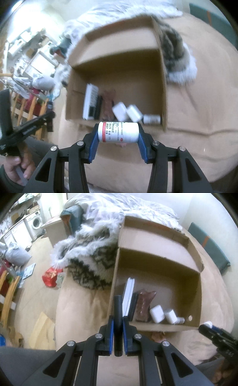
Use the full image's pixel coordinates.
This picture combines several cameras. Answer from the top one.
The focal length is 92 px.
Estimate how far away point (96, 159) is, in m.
0.24
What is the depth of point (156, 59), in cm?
20.2
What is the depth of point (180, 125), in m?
0.20
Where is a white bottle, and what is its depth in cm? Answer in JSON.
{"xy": [118, 132], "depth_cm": 9.7}
